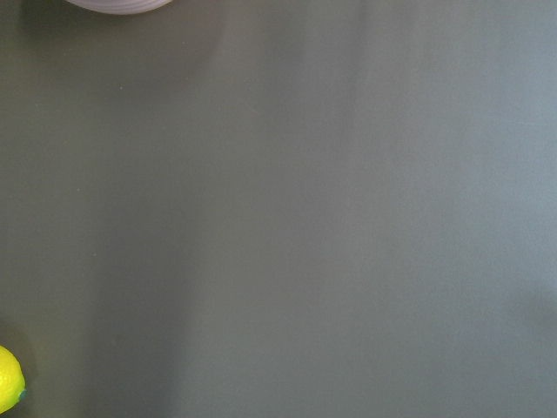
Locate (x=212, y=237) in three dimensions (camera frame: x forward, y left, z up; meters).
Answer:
(0.385, 0.064, -0.028)

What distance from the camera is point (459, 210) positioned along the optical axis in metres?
0.397

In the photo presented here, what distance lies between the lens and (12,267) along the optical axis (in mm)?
376

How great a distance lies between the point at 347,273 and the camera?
0.388 meters

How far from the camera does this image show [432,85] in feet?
1.325

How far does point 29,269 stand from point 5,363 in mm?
83

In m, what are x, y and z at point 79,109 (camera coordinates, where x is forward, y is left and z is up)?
(0.388, 0.193, 0.095)

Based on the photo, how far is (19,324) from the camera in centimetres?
37.2

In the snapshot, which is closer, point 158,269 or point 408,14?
point 158,269

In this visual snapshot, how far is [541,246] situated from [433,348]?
5.84 inches

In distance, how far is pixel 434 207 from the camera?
39.6 cm

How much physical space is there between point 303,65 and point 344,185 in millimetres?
126

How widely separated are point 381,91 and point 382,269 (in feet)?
0.577

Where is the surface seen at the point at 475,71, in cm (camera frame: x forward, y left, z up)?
(40.7, -19.8, 13.7)

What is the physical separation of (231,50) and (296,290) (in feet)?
0.796

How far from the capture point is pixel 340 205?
1.287ft

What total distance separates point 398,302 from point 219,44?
1.005ft

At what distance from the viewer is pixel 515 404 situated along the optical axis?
1.269 feet

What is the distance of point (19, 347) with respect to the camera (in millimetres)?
371
